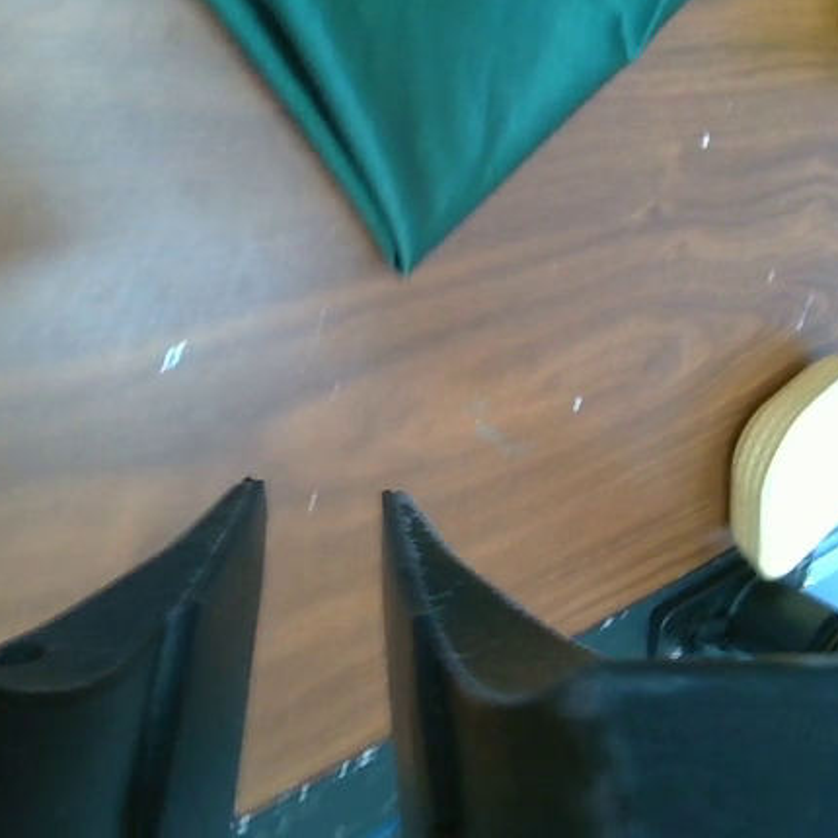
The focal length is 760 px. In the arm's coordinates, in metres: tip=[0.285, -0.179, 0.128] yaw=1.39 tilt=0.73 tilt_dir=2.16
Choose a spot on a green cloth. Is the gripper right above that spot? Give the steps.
Green cloth: at (425, 38)
Going straight down, the gripper lands at: (138, 346)
Gap right in the picture ≈ 0.099 m
Gap up in the picture ≈ 0.091 m
Picture right, in the arm's axes = (cos(yaw), sin(yaw)) = (cos(1.39), sin(1.39)) = (0.180, 0.984)
Picture up, in the arm's axes = (-sin(yaw), cos(yaw)) = (-0.984, 0.180)
Move = gap right × picture right + gap up × picture up = 0.099 × (0.180, 0.984) + 0.091 × (-0.984, 0.180) = (-0.072, 0.114) m
Goal = tip + move = (0.285, -0.179) + (-0.072, 0.114) = (0.213, -0.065) m
Distance to move = √((-0.072)² + 0.114²) = 0.135 m
Lined up (within 0.02 m)? 0.135 ≥ 0.02, so no
